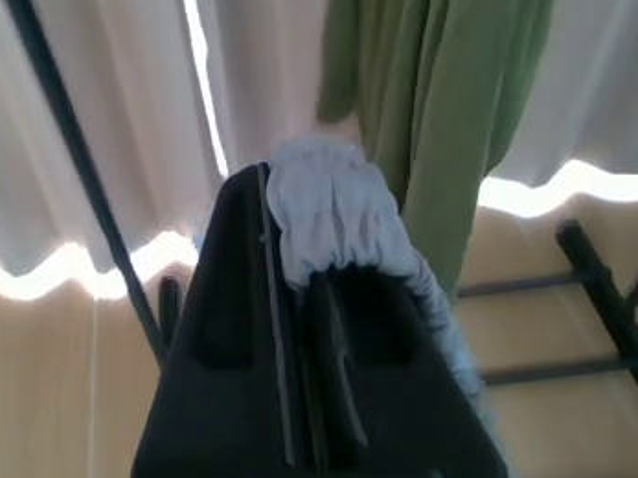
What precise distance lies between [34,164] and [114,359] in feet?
1.175

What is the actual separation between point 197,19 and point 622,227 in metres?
0.823

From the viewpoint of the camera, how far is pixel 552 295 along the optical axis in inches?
40.75

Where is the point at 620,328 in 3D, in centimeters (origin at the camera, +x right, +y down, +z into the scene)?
(44.7, 13.2, 96.7)

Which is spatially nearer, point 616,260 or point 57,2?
point 57,2

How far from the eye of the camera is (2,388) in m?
0.968

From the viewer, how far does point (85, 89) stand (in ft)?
2.441

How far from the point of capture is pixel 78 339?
40.32 inches

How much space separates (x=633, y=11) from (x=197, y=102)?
582mm

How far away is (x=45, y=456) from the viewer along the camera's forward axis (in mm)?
906

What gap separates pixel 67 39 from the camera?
685 millimetres

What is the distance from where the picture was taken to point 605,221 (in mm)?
1121

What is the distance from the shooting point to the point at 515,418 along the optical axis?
92.2 cm

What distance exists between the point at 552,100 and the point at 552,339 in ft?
1.203

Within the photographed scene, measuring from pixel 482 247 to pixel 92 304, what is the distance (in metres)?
0.709

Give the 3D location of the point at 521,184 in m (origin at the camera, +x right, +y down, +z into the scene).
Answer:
(0.338, -0.094, 1.060)

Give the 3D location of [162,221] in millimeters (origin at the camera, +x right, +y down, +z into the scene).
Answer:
(-255, -30, 954)

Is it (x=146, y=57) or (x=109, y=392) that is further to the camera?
(x=109, y=392)

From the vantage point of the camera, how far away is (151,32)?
692 millimetres

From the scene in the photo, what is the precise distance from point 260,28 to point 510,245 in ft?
1.959
